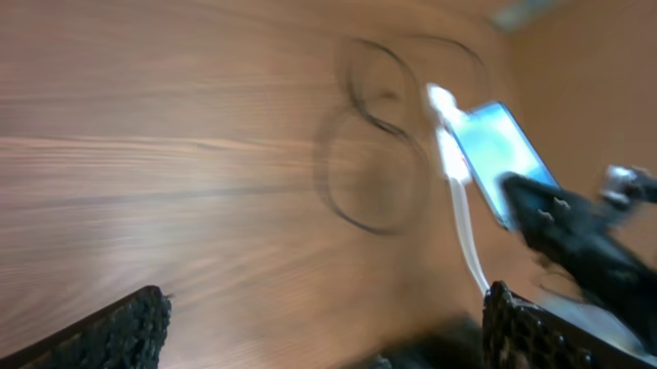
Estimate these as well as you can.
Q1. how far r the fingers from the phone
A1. 39.0 cm.

